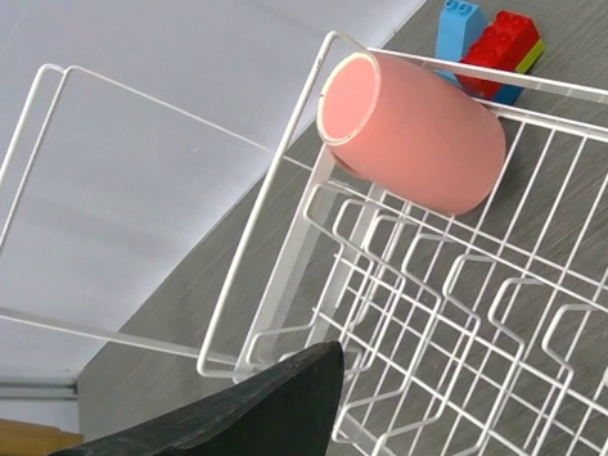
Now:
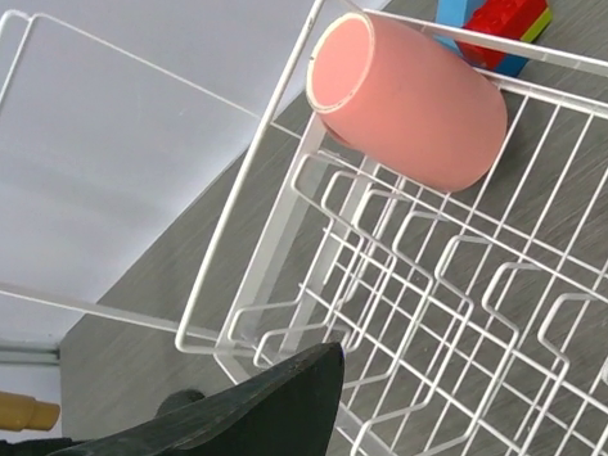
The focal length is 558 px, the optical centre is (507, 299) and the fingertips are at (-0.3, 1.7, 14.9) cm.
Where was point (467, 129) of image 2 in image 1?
[468, 155]
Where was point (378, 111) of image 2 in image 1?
[385, 141]
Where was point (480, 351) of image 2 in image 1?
[488, 364]
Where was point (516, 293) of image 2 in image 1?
[520, 308]
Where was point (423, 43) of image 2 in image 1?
[425, 77]
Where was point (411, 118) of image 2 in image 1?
[416, 147]
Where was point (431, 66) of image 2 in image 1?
[433, 98]
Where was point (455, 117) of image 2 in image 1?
[457, 144]
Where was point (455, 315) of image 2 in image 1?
[463, 331]
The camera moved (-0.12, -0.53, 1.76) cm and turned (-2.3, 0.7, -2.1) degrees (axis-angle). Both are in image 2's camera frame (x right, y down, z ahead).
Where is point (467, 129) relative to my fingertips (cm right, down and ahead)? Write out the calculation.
In image 1: (468, 155)
Lens distortion: small
Without the rotation = (468, 155) rotated by (2.3, -0.7, 2.1) degrees = (466, 129)
Parallax in x = 466 - 467 = -1 px, too small to triangulate
Estimated depth ≈ 33.1 cm
Right of the camera = (x - centre x) × depth / focal length = (467 - 507) × 33.1 / 558 = -2.4 cm
Down from the camera = (y - centre y) × depth / focal length = (129 - 299) × 33.1 / 558 = -10.1 cm
From the fingertips = (right, down, depth) - fingertips = (-2.4, -10.1, 33.1) - (-0.3, 1.7, 14.9) = (-2.1, -11.8, 18.2) cm
Would the fingertips close on that exact spot? no
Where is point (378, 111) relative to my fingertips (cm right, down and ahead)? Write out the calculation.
In image 1: (385, 141)
Lens distortion: small
Without the rotation = (385, 141) rotated by (2.3, -0.7, 2.1) degrees = (383, 111)
Parallax in x = 383 - 378 = 5 px, too small to triangulate
Estimated depth ≈ 29.4 cm
Right of the camera = (x - centre x) × depth / focal length = (378 - 507) × 29.4 / 558 = -6.8 cm
Down from the camera = (y - centre y) × depth / focal length = (111 - 299) × 29.4 / 558 = -9.9 cm
From the fingertips = (right, down, depth) - fingertips = (-6.8, -9.9, 29.4) - (-0.3, 1.7, 14.9) = (-6.5, -11.6, 14.5) cm
Would the fingertips close on that exact spot? no
